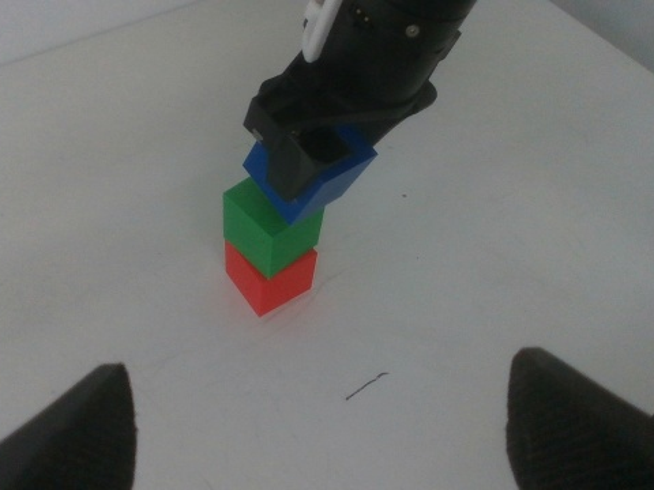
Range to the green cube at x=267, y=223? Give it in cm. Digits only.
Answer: 40.5
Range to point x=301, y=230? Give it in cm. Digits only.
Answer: 42.1
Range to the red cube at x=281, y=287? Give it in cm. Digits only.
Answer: 46.8
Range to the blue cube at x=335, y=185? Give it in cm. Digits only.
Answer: 36.7
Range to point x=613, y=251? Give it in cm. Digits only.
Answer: 55.2
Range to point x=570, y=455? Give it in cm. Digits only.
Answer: 9.6
